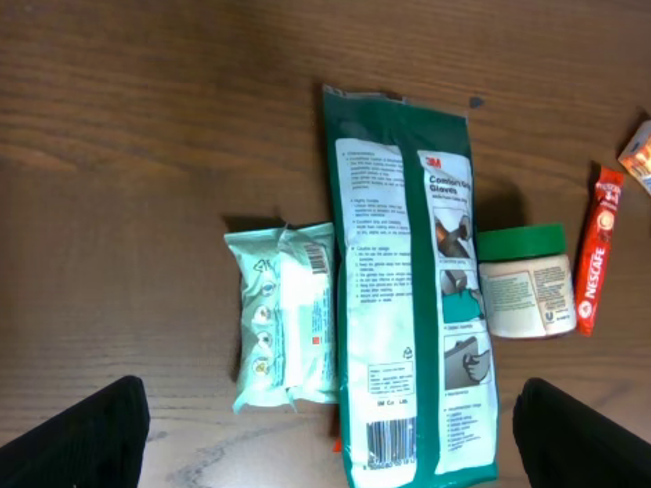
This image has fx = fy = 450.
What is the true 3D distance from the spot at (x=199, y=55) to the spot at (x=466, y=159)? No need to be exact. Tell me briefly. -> Roughly 9 inches.
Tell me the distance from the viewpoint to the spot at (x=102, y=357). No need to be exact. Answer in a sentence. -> The depth is 12 inches.
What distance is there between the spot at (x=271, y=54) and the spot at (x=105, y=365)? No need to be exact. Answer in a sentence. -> I'd say 10 inches.
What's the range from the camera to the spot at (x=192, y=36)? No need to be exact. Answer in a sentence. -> It's about 13 inches away.
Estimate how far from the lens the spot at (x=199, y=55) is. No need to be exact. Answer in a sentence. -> It's about 13 inches away.
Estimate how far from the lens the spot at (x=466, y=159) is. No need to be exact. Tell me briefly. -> Maybe 14 inches.
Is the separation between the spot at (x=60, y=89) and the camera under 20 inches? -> Yes.
